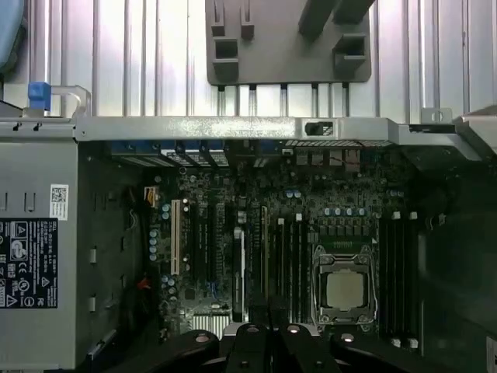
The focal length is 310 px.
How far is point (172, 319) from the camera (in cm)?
36.2
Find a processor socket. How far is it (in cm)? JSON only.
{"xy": [343, 290], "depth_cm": 35.9}
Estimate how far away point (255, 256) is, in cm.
36.6
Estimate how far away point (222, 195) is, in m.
0.37
